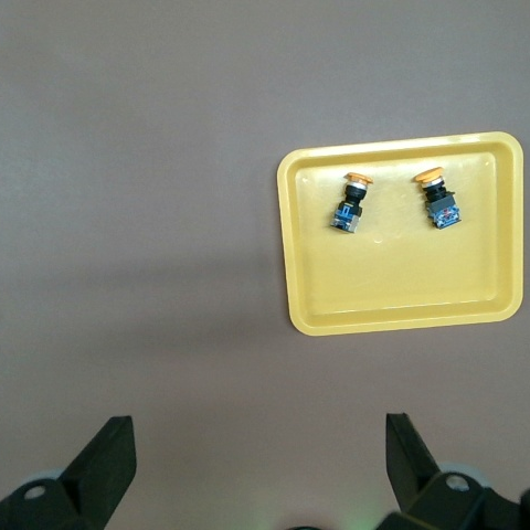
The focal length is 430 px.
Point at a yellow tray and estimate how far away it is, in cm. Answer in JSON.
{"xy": [400, 273], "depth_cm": 62.6}
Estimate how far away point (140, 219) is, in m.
0.620
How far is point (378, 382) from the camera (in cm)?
65.4
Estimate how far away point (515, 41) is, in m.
0.566
